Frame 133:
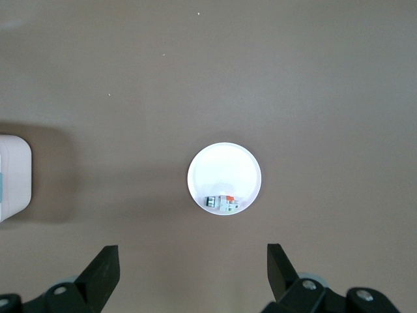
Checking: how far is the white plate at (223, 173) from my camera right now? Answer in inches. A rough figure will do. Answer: about 25 inches
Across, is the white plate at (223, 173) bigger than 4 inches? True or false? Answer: true
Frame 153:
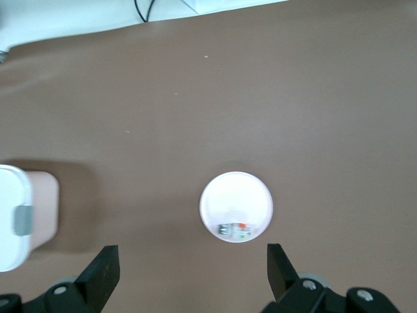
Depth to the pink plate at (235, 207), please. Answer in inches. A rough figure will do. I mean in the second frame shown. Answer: about 26 inches
